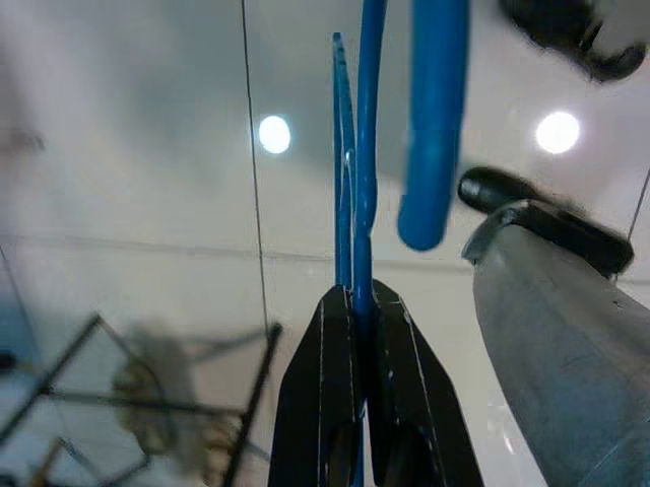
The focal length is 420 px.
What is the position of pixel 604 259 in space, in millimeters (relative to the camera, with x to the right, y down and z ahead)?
(173, 10, 255)

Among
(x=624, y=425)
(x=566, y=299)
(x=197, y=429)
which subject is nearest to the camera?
(x=624, y=425)

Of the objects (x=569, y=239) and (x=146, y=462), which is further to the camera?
(x=146, y=462)

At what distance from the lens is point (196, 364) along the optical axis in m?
0.90

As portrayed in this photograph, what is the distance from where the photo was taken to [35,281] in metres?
0.90

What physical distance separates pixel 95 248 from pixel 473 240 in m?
0.80

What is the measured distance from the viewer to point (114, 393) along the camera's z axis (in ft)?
3.13

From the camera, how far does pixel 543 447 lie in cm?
15.9

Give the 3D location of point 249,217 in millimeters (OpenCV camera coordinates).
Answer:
(-144, -48, 769)

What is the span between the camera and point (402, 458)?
6.5 centimetres

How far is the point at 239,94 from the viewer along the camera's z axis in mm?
691

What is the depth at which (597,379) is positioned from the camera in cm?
14.4

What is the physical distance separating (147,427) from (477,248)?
100.0 centimetres

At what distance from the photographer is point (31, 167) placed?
836 mm

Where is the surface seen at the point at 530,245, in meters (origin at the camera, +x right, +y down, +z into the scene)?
(0.116, 0.001, 0.236)

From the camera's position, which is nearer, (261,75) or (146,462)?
(261,75)

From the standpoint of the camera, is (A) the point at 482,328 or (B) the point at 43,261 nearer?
(A) the point at 482,328

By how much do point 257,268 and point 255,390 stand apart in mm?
240

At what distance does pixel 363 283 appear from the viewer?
86 millimetres

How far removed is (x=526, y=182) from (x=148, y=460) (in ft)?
3.52

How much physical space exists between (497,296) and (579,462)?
100 millimetres

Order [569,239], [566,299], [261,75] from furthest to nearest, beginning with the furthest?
1. [261,75]
2. [569,239]
3. [566,299]

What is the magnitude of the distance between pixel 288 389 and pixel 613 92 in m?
0.67
